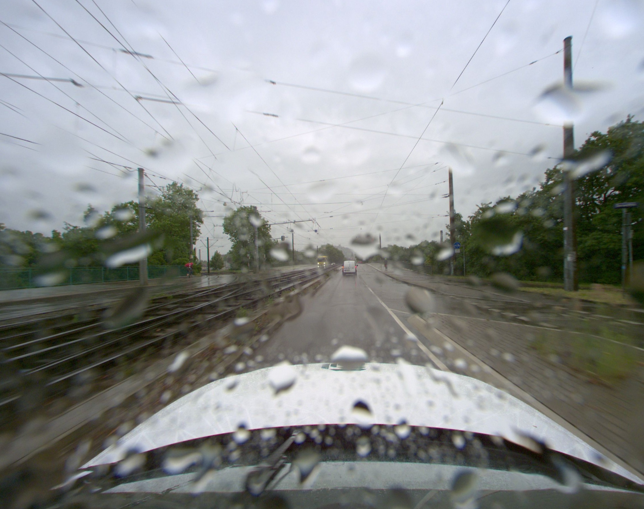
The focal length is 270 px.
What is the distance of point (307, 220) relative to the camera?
3680cm

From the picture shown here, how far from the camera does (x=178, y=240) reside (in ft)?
127

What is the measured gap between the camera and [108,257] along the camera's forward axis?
25.2m

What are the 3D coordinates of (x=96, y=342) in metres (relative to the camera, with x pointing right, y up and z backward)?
(-4.37, -1.69, -5.47)

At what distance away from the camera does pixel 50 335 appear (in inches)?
247

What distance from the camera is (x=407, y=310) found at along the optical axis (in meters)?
8.28

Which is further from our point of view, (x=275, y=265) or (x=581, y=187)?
(x=275, y=265)

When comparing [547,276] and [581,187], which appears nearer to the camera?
[547,276]

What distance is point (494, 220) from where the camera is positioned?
19.2 meters

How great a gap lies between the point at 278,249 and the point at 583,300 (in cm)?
5824

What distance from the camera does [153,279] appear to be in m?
28.8

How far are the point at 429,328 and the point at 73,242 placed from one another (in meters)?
29.4

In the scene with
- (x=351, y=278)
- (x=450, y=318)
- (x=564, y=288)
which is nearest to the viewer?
(x=450, y=318)

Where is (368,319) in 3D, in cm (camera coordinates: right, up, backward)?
(130, -174, -714)

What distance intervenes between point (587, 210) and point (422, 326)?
70.0 ft

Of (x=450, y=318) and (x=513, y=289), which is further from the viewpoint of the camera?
(x=513, y=289)

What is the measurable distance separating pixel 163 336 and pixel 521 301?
38.3ft

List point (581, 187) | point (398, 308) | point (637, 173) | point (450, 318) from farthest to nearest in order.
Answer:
point (581, 187) → point (637, 173) → point (398, 308) → point (450, 318)

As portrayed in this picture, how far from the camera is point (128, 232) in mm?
25439

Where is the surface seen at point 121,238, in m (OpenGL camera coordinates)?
(-19.45, 1.56, -27.61)

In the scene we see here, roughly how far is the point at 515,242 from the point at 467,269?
487 cm

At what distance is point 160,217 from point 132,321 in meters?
41.8

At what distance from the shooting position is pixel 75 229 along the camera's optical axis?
2578cm
